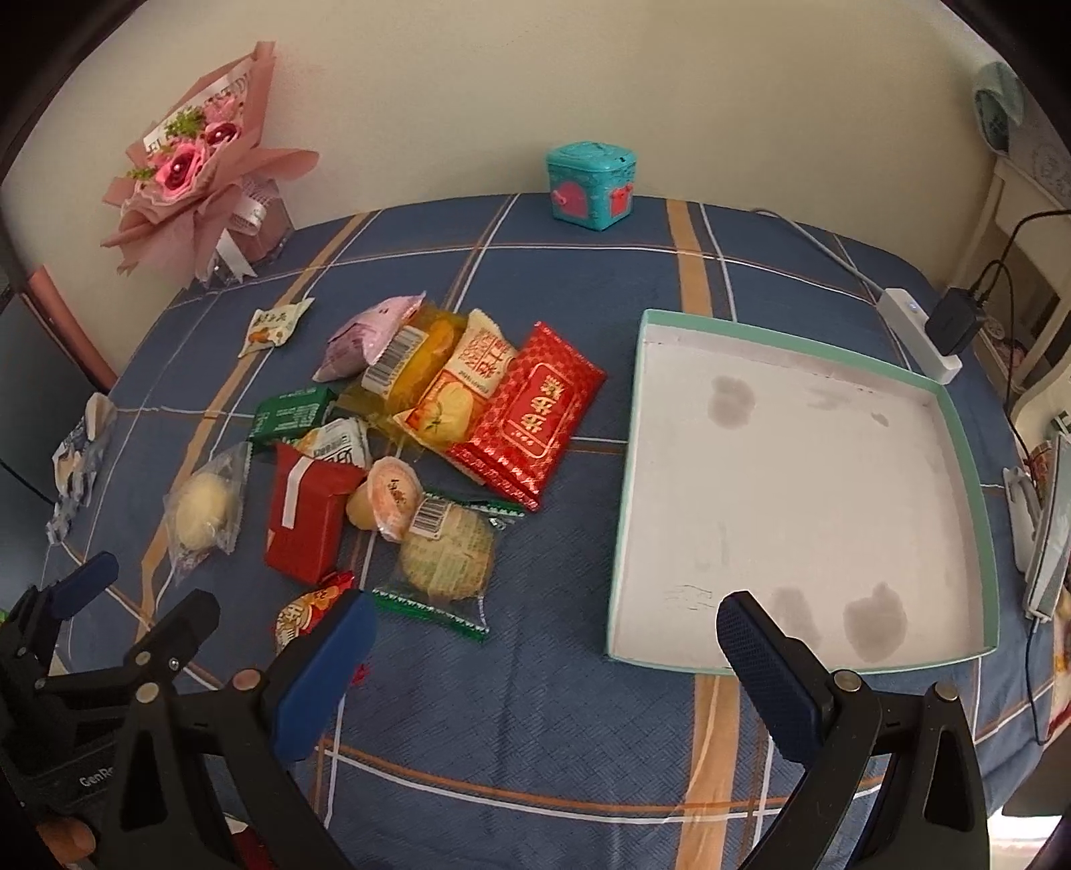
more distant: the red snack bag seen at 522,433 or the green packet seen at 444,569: the red snack bag
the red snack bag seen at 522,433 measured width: 5.3 cm
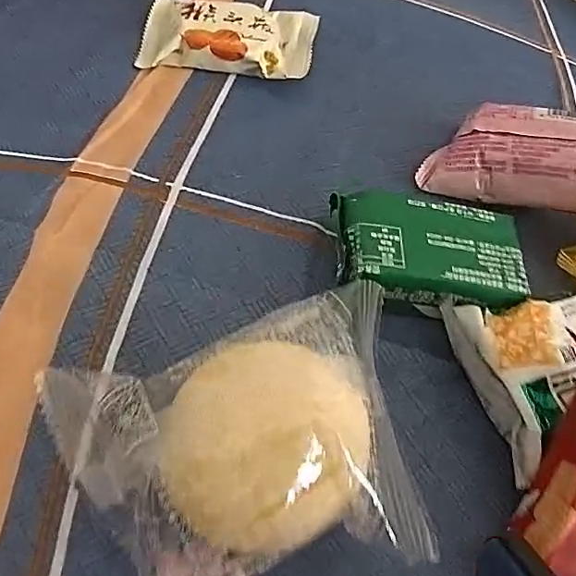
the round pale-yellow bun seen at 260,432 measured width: 5.3 cm
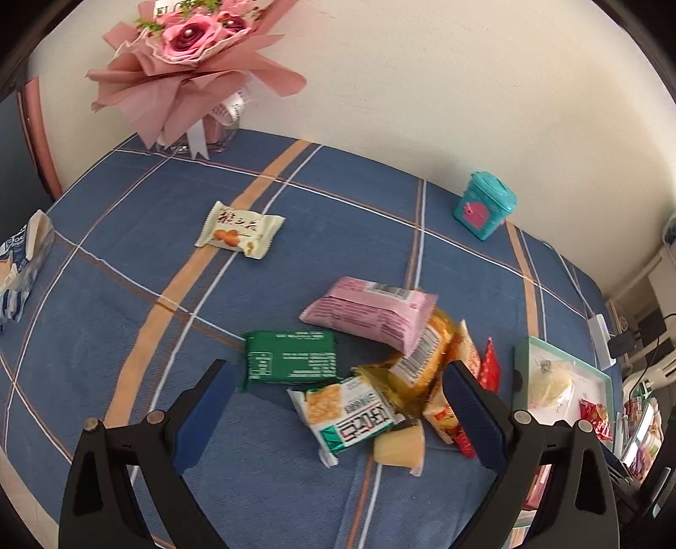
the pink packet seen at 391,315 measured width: 4.7 cm
